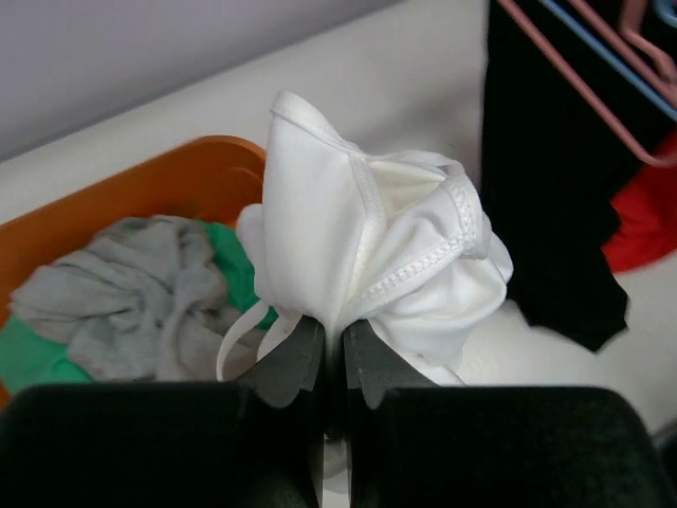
So how far away from us is the spot at (243,88) in this picture in cm? Round it. Write numbers in words.
Answer: sixty-four centimetres
For the spot at (259,236) and the spot at (468,131), whose distance to the camera is larger?
Answer: the spot at (468,131)
Which one's further back, the spot at (69,158) or the spot at (84,297)?
Answer: the spot at (69,158)
Guess how far the spot at (188,368) is from the lens. (Unit: cm) Round it. Write numbers in words.
Answer: thirty-seven centimetres
depth of the spot at (302,237)
(Unit: cm) Round it. Write numbers in words.
Answer: thirteen centimetres
